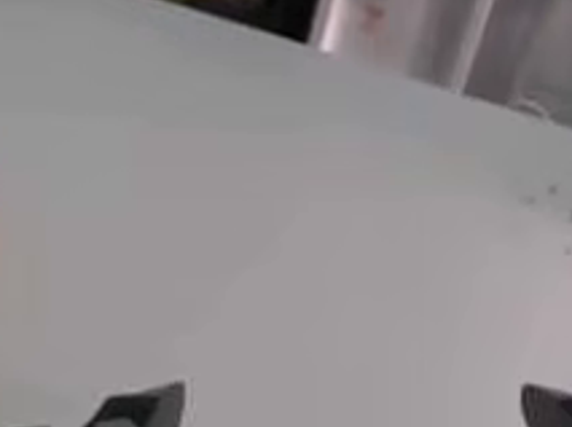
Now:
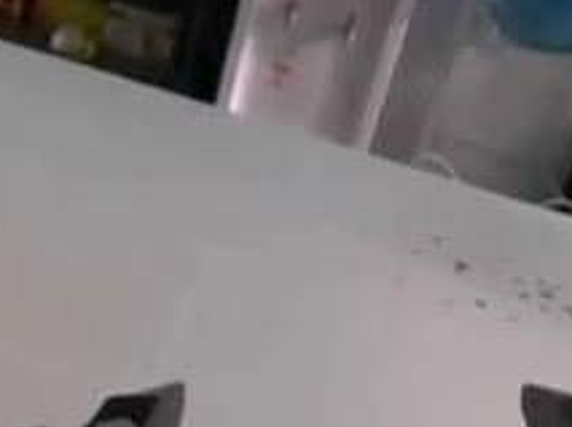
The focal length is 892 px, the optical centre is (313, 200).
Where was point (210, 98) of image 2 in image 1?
[303, 38]
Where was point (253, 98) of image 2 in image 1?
[345, 40]
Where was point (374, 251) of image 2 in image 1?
[485, 199]
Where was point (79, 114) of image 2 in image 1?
[184, 57]
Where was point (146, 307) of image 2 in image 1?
[259, 253]
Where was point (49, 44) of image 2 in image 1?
out of view
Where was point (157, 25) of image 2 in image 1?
out of view
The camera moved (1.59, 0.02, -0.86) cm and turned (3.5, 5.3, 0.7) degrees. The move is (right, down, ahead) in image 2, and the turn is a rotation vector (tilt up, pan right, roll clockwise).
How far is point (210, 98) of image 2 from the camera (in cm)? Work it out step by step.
Match in image 1: (303, 38)
Lens distortion: small
With the camera's turn undone = (303, 38) rotated by (-3.5, -5.3, -0.7) degrees = (219, 94)
Disparity in x = 219 - 210 = 9 px, too small to triangulate
Estimated depth: about 174.0 cm
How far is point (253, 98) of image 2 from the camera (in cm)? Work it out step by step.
Match in image 1: (345, 40)
Lens distortion: small
With the camera's turn undone = (345, 40) rotated by (-3.5, -5.3, -0.7) degrees = (261, 96)
Disparity in x = 261 - 253 = 8 px, too small to triangulate
Estimated depth: about 163.8 cm
